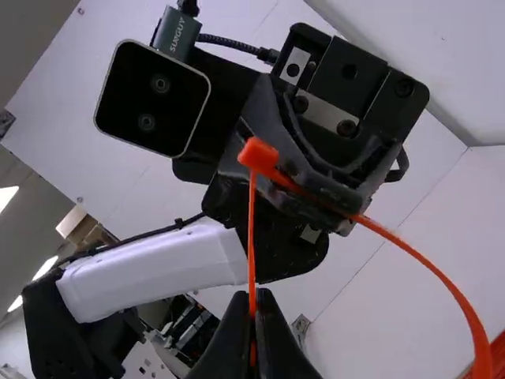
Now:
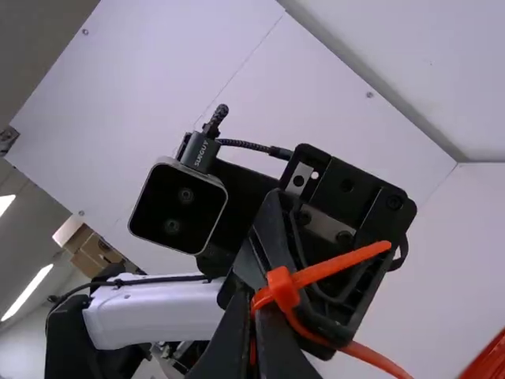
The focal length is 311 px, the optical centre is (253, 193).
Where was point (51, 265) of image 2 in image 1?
[56, 257]
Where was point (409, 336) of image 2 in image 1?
[417, 324]
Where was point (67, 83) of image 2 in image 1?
[63, 65]
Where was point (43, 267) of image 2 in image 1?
[48, 259]
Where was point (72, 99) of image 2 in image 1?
[68, 81]
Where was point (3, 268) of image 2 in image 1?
[8, 259]
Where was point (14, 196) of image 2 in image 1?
[17, 187]
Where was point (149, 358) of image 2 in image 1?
[143, 341]
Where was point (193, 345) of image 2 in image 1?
[195, 335]
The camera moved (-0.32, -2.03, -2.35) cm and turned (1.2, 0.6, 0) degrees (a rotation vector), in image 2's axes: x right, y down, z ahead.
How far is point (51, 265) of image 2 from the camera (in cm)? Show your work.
Match in image 1: (56, 257)
Lens distortion: small
Corrected for the turn = (56, 257) rotated by (-1.2, -0.6, 0) degrees = (50, 264)
Parallax in x = 50 - 51 = -1 px, too small to triangulate
Estimated depth ≈ 408.5 cm
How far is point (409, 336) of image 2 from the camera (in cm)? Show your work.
Match in image 1: (417, 324)
Lens distortion: small
Corrected for the turn = (417, 324) rotated by (-1.2, -0.6, 0) degrees = (414, 331)
Parallax in x = 414 - 409 = 5 px, too small to triangulate
Estimated depth ≈ 55.0 cm
